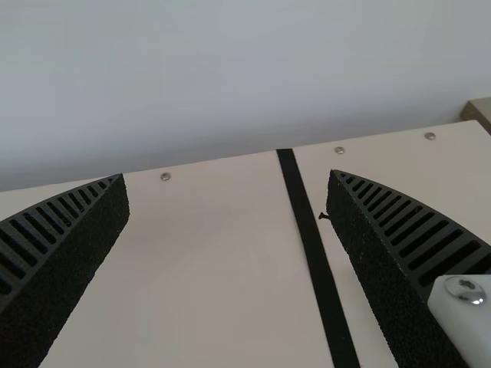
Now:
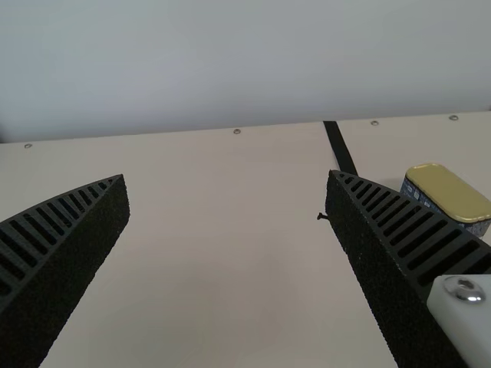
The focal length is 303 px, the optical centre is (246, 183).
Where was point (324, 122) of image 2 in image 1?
[278, 150]
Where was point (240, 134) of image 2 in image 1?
[170, 183]
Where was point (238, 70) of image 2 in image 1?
[154, 89]
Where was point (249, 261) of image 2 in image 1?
out of view
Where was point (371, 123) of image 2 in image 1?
[336, 151]
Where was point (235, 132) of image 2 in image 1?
[162, 177]
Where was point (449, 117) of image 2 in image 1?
[425, 136]
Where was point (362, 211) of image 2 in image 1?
on the gripper
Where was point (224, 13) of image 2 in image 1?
[113, 12]
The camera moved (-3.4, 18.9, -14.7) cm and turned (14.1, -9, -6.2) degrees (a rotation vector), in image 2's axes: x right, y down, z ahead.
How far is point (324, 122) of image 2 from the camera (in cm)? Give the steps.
In image 1: (278, 150)
Lens distortion: small
Corrected for the turn = (278, 150) rotated by (-14.1, 9, 6.2) degrees = (327, 232)
Parallax in y = 232 - 122 = 110 px
Pixels from centre = 232 - 183 = 49 px
Depth = (focal length * move down - pixels from centre * move ahead) / parallax = (303 * 18.9 - 49 * (-14.7)) / 110 = (5726.7 - (-720.3)) / 110 = 6447 / 110 = 58.6 cm
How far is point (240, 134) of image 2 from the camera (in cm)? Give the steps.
In image 1: (170, 183)
Lens distortion: small
Corrected for the turn = (170, 183) rotated by (-14.1, 9, 6.2) degrees = (214, 252)
Parallax in y = 252 - 134 = 118 px
Pixels from centre = 252 - 183 = 69 px
Depth = (focal length * move down - pixels from centre * move ahead) / parallax = (303 * 18.9 - 69 * (-14.7)) / 118 = (5726.7 - (-1014.3)) / 118 = 6741 / 118 = 57.1 cm
